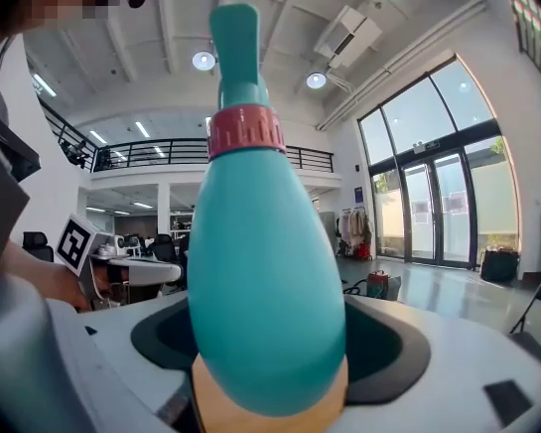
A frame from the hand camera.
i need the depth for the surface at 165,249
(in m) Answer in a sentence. The surface at 165,249 appears at a camera distance of 1.91 metres.
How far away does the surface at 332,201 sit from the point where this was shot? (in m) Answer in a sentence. Along the camera's viewing axis, the surface at 332,201 is 4.88 metres out.
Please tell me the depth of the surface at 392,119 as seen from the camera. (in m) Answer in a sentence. The estimated depth of the surface at 392,119 from the camera is 2.76 metres.
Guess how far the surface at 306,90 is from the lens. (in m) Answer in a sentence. The surface at 306,90 is at a depth of 4.07 metres.
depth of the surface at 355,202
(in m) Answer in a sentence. The scene depth at the surface at 355,202 is 3.91 metres.
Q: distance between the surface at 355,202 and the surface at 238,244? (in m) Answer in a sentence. distance from the surface at 355,202 to the surface at 238,244 is roughly 4.56 metres
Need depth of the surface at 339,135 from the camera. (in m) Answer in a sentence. The range from the camera to the surface at 339,135 is 4.25 metres.
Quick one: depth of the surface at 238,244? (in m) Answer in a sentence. In camera coordinates, the surface at 238,244 has a depth of 0.08 metres.
